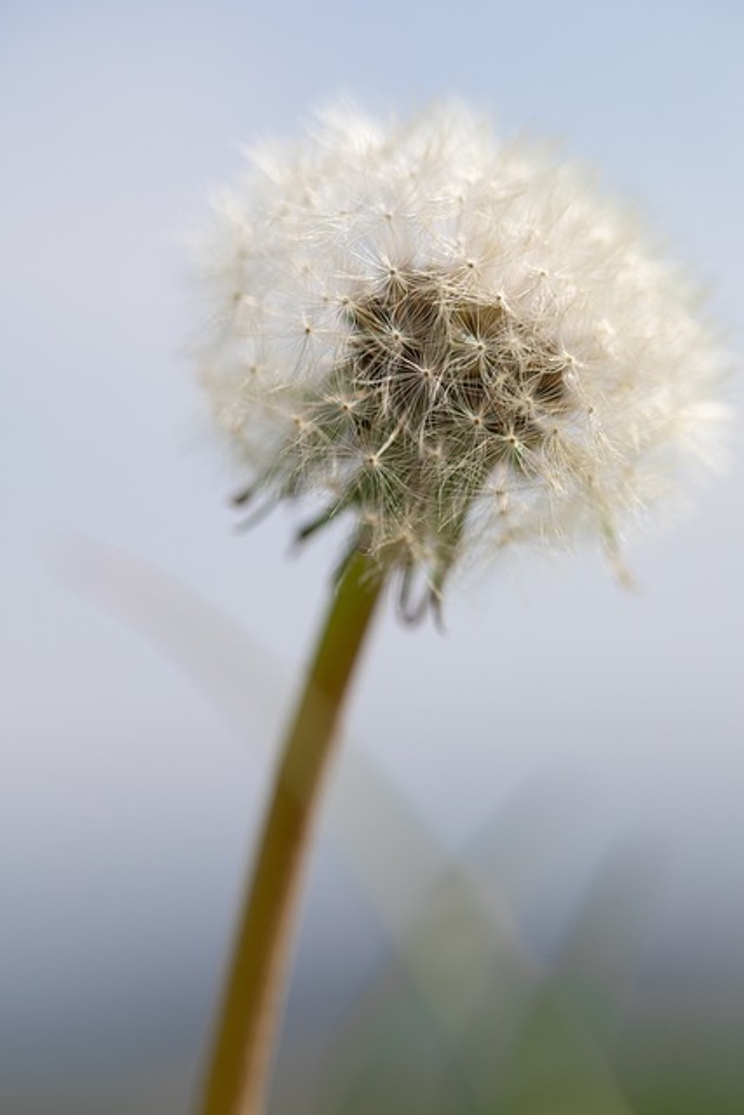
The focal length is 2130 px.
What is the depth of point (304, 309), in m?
0.165
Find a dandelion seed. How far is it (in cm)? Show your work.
Position in the image: (450, 342)
Edge pixels: (215, 232), (711, 462)
Size in the image = sqrt((711 - 215)**2 + (462 - 232)**2) = 547 px
Physical size ~ 4.2 cm
Distance = focal length * physical size / size in the image = 2130 * 4.2 / 547 = 16.4 cm
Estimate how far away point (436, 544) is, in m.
0.157
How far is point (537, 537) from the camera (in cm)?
16.3
